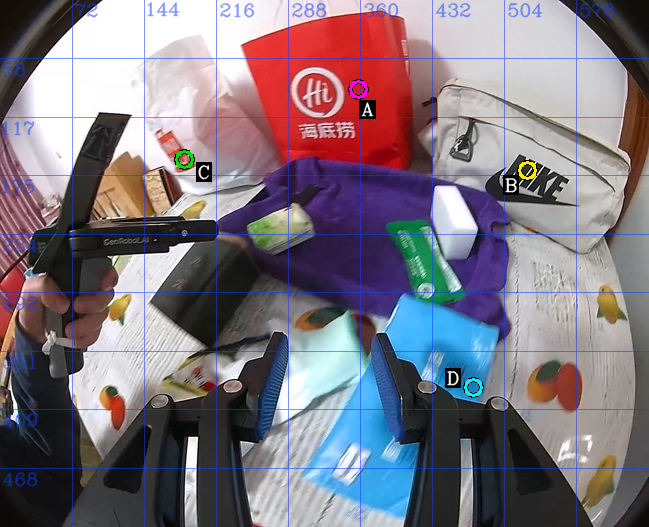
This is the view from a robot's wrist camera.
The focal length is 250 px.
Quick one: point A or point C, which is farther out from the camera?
point C
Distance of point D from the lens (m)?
0.136
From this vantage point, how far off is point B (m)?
0.223
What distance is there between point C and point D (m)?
0.522
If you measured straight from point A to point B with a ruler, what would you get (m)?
0.248
